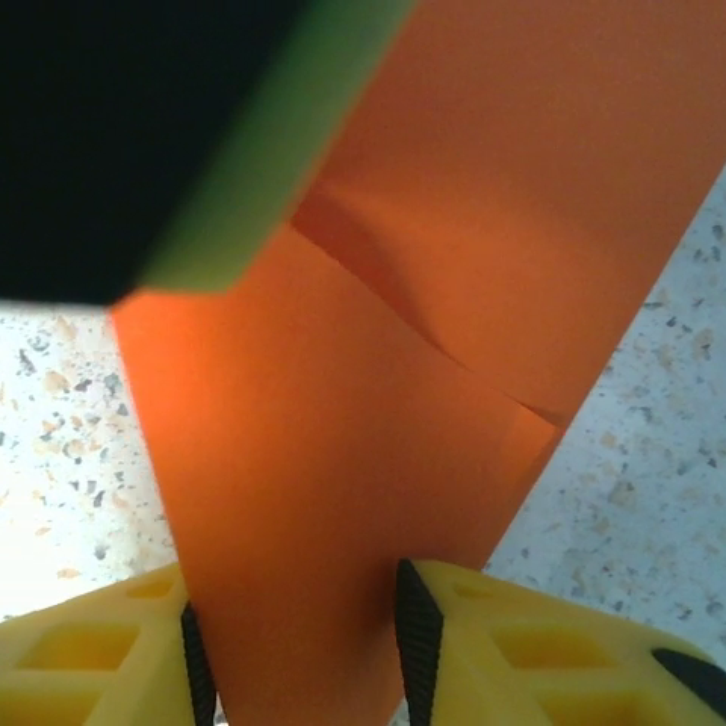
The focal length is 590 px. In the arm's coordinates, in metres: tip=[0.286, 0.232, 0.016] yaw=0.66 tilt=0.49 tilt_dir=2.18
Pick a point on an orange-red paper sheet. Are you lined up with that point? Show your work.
Orange-red paper sheet: at (354, 412)
Going straight down, the gripper lands at: (310, 589)
Offset right in the picture ≈ 0.006 m
Offset up in the picture ≈ 0.028 m
Picture right, in the arm's axes = (cos(yaw), sin(yaw)) = (cos(0.66), sin(0.66)) = (0.790, 0.613)
Picture up, in the arm's axes = (-sin(yaw), cos(yaw)) = (-0.613, 0.790)
Move = offset right × picture right + offset up × picture up = 0.006 × (0.790, 0.613) + 0.028 × (-0.613, 0.790) = (-0.012, 0.026) m
Target = tip + move = (0.286, 0.232) + (-0.012, 0.026) = (0.274, 0.258) m
Length of the move = √((-0.012)² + 0.026²) = 0.029 m
Lined up (within 0.02 m)? 0.029 ≥ 0.02, so no
